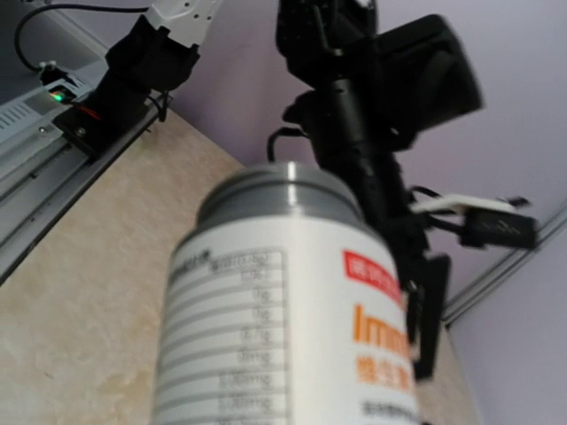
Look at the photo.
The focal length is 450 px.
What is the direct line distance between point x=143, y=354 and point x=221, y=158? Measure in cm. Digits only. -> 43.3
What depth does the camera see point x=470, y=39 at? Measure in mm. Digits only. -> 707
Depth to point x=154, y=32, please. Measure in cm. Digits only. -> 47.3
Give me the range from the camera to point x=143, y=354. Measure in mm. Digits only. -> 353
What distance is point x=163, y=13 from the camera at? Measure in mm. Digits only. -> 471
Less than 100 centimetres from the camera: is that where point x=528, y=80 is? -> yes
